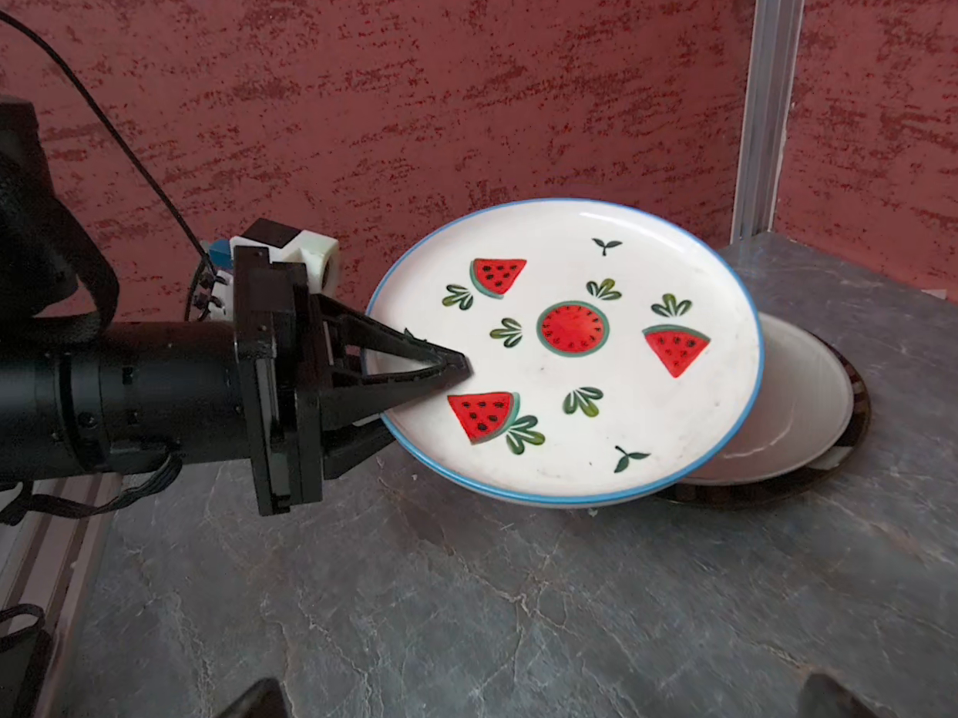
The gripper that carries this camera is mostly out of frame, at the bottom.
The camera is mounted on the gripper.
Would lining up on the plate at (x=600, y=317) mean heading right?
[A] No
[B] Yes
B
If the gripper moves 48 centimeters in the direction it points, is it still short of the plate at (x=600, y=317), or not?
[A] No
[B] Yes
A
